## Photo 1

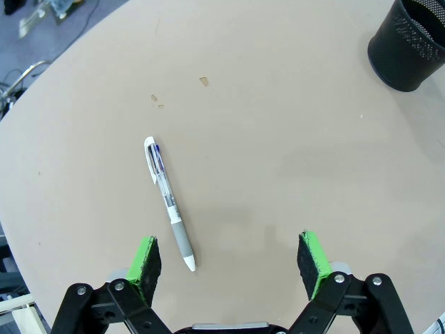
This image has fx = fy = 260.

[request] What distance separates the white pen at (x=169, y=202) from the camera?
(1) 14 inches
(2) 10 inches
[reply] 2
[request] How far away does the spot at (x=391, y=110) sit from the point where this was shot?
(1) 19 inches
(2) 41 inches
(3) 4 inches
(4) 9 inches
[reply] 4
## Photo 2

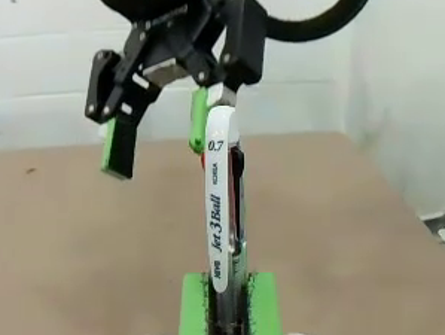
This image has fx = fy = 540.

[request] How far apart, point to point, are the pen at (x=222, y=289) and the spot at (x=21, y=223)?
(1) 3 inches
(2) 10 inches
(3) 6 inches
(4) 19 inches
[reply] 4
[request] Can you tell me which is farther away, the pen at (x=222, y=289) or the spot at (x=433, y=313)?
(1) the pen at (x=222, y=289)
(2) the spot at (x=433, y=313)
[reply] 2
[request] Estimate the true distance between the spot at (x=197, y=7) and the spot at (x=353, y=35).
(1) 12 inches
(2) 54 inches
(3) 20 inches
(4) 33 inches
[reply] 2
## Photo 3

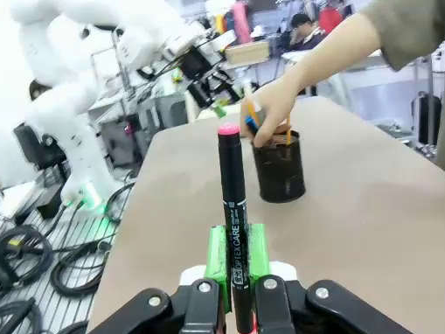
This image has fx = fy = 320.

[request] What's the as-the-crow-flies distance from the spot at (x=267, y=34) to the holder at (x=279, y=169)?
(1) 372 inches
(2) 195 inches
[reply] 2
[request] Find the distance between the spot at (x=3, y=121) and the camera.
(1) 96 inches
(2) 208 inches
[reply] 1
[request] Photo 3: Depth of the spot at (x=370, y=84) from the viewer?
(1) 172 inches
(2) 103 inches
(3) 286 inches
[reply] 1
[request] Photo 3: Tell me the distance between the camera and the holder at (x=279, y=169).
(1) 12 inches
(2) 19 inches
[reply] 2
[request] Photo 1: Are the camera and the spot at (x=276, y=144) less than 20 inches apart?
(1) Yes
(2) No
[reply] 1
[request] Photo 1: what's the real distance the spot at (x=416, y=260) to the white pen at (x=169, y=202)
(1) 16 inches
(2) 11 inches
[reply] 2
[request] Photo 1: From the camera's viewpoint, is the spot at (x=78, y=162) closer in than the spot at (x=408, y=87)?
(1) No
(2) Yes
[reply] 1
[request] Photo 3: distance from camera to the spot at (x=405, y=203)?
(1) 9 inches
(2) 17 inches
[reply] 2
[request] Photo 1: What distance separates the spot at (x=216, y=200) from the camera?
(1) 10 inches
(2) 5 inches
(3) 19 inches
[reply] 1
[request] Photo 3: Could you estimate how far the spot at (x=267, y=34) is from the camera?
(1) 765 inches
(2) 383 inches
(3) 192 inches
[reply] 3
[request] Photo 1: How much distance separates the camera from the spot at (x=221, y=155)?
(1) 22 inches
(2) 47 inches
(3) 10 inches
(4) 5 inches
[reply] 3
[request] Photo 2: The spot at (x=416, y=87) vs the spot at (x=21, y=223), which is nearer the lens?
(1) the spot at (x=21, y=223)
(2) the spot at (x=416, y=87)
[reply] 1
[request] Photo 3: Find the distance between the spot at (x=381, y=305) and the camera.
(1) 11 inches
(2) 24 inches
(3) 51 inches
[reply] 1
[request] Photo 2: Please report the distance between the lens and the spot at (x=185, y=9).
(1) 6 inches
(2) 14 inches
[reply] 2
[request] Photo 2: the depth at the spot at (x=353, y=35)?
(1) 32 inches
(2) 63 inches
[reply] 2
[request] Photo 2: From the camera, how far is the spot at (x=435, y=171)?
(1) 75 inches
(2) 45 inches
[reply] 1
